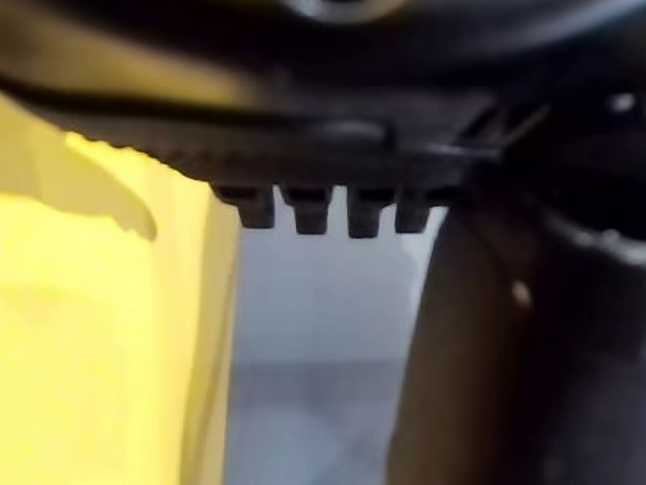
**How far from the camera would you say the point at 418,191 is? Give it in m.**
It's roughly 0.073 m from the lens.

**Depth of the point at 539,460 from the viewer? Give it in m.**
About 0.051 m.

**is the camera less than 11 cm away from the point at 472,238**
yes

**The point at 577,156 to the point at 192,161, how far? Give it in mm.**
Just about 50 mm.

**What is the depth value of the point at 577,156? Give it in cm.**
Looks like 5.2 cm.

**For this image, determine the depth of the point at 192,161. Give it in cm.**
Estimated at 6.4 cm.

